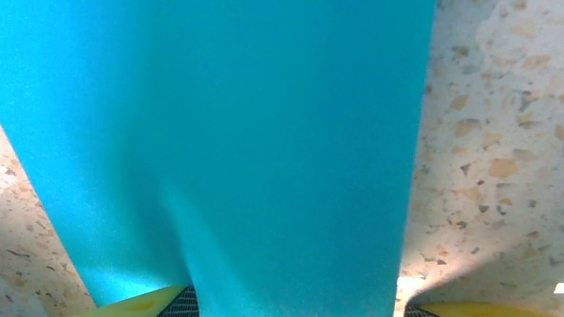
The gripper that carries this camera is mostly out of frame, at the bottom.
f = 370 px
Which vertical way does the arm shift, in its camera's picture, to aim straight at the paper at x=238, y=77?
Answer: Up.
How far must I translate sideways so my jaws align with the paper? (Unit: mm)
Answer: 13 mm to the left.
